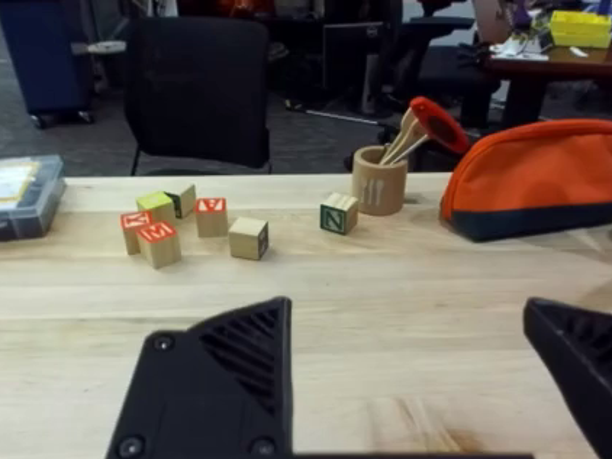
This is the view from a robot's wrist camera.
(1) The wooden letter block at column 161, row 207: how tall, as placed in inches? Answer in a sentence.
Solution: The wooden letter block at column 161, row 207 rises 1.8in from the table.
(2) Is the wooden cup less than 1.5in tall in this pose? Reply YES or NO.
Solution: NO
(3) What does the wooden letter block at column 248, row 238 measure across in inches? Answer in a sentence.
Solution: Width-wise, the wooden letter block at column 248, row 238 comes in at 1.5in.
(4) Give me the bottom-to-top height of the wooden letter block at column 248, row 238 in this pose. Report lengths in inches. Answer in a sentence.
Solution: In this pose, the height of the wooden letter block at column 248, row 238 is 1.2in.
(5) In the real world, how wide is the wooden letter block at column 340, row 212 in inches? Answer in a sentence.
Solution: The breadth of the wooden letter block at column 340, row 212 is about 1.5in.
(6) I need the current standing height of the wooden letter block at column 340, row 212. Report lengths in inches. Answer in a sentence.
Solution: The wooden letter block at column 340, row 212 rises 1.2in from the table.
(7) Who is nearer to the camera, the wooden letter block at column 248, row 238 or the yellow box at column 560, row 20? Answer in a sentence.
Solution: From the camera's viewpoint, the closer of the wooden letter block at column 248, row 238 and the yellow box at column 560, row 20 is the wooden letter block.
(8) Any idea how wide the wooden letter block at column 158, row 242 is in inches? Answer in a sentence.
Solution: A gripper closing on the wooden letter block at column 158, row 242 needs an opening of about 1.5in.
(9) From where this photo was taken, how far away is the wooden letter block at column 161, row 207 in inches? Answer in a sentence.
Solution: Seen from the camera, the wooden letter block at column 161, row 207 lies at a depth of 20.4in.
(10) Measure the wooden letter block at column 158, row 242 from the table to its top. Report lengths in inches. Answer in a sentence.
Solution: The wooden letter block at column 158, row 242 rises 1.4in from the table.
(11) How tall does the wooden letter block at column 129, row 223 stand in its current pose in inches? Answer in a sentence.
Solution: In this pose, the height of the wooden letter block at column 129, row 223 is 1.5in.
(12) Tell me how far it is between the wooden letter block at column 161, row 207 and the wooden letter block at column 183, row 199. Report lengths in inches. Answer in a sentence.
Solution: The wooden letter block at column 161, row 207 and the wooden letter block at column 183, row 199 sit about 2.2in from each other.
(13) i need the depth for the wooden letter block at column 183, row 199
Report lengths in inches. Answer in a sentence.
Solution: The distance from the camera to the wooden letter block at column 183, row 199 is 22.5in.
